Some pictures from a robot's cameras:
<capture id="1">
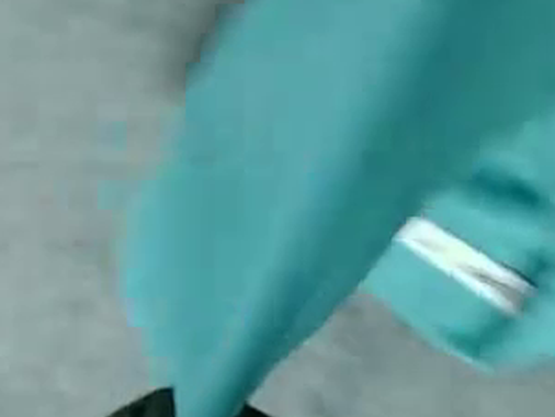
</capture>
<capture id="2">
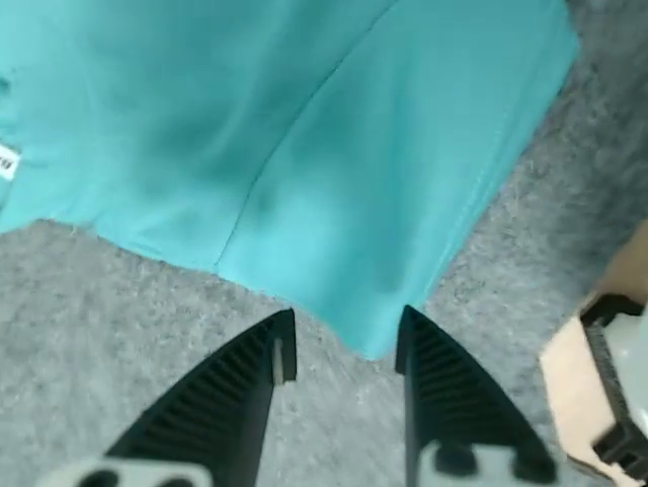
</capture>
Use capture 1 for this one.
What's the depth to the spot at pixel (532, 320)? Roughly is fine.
20 centimetres.

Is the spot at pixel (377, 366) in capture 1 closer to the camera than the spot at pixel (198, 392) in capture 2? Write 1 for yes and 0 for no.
0

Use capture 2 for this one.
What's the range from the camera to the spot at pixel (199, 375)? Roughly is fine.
10 centimetres.

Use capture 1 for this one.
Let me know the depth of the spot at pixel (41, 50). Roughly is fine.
24 centimetres.

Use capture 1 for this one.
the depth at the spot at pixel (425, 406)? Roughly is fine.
25 centimetres.

